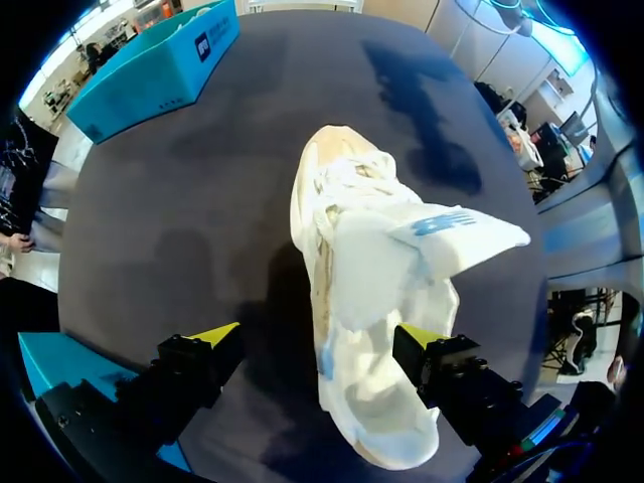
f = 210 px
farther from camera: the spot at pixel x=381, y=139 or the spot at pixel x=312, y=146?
spot at pixel x=381, y=139
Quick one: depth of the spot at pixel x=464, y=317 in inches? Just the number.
8.0
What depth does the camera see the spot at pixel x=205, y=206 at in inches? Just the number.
8.3
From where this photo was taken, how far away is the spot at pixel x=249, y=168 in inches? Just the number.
8.9
